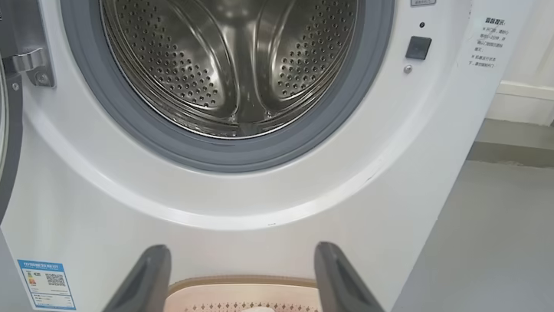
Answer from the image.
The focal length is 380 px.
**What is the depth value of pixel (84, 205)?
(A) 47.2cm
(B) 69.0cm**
(A) 47.2cm

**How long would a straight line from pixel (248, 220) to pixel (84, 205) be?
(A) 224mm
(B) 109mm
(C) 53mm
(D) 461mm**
(A) 224mm

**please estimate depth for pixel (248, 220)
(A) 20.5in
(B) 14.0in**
(A) 20.5in

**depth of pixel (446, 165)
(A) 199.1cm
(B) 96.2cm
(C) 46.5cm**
(C) 46.5cm

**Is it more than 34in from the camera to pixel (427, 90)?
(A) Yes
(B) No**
(B) No

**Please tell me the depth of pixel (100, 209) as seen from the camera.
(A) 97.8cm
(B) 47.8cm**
(B) 47.8cm

